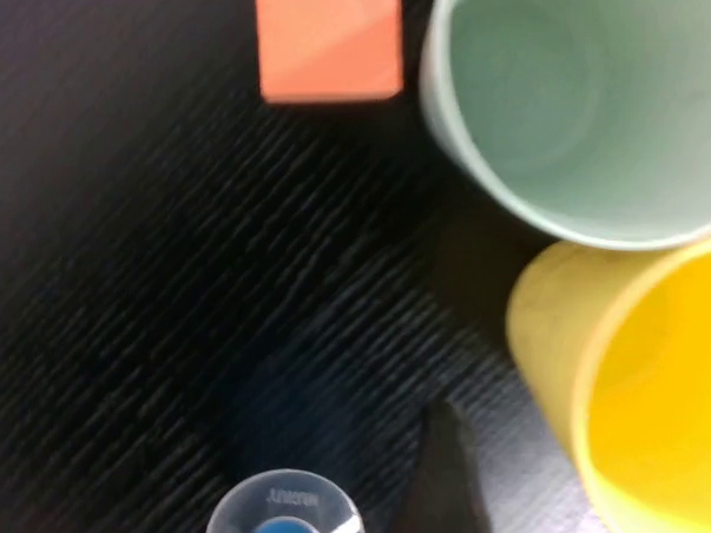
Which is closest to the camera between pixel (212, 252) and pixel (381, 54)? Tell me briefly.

Looks like pixel (381, 54).

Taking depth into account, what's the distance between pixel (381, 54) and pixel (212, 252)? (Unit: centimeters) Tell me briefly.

About 8.7cm apart.

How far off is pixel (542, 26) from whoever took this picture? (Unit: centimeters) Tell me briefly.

Roughly 23.8cm.

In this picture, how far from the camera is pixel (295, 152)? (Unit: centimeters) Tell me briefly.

That's 23.5cm.

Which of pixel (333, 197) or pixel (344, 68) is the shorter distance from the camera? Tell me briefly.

Pixel (344, 68) is closer.

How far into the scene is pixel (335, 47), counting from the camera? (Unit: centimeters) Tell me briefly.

Estimated at 19.0cm.

